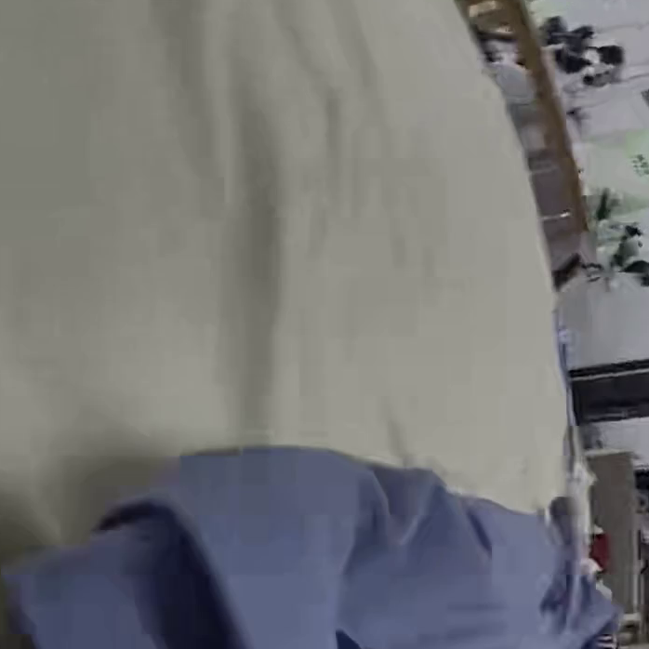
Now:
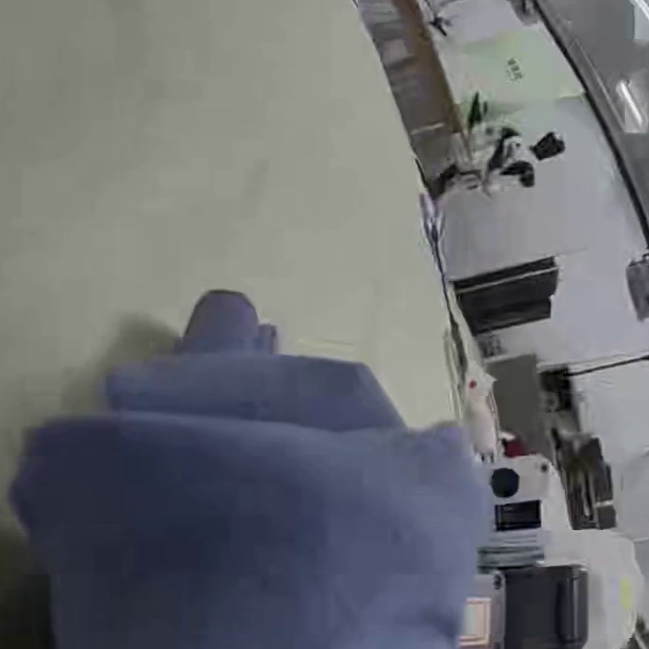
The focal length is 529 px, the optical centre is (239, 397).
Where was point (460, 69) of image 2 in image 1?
[592, 161]
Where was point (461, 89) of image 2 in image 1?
[591, 183]
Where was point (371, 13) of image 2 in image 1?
[512, 96]
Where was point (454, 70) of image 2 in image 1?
[585, 162]
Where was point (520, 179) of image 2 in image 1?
[639, 278]
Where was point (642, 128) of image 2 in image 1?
out of view
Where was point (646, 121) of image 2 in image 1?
out of view
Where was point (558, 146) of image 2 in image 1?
out of view
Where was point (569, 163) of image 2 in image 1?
out of view
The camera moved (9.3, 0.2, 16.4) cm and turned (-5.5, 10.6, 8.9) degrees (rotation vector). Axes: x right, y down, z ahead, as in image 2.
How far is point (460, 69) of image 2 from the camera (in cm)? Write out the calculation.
In image 1: (592, 161)
Lens distortion: too large to triangulate
Estimated depth ≈ 432.0 cm
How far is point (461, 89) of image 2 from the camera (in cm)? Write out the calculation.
In image 1: (591, 183)
Lens distortion: too large to triangulate
Estimated depth ≈ 428.9 cm
